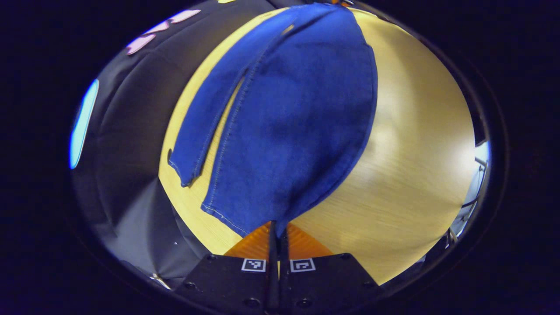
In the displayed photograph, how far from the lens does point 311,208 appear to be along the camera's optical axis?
0.437 feet

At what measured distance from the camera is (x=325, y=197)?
0.128 m

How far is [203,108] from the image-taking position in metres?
0.225

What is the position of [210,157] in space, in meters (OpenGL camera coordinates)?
(-0.118, 0.005, -0.221)

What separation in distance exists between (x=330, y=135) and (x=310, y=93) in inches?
2.28

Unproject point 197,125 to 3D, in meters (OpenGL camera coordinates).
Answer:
(-0.156, 0.076, -0.230)

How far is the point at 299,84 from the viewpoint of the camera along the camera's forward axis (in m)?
0.140

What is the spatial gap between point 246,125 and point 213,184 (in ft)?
0.385

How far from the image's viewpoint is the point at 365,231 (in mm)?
105

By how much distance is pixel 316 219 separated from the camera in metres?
0.132

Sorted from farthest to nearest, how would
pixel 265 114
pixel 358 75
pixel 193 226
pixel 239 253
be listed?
pixel 193 226 > pixel 265 114 > pixel 358 75 > pixel 239 253

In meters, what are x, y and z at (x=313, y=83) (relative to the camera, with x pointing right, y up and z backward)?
(0.038, 0.098, -0.132)

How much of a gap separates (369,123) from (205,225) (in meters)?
0.324

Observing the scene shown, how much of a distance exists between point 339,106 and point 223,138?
0.538 ft

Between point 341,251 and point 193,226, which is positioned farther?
point 193,226

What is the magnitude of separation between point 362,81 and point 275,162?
14.1 centimetres

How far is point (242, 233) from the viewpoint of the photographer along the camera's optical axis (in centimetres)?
17.0

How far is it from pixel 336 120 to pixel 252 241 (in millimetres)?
145

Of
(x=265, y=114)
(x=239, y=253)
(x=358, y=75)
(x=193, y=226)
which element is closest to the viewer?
(x=239, y=253)

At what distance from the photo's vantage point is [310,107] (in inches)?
5.31

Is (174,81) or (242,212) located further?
(174,81)

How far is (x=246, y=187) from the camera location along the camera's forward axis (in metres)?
0.172

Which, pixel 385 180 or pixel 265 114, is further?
pixel 265 114
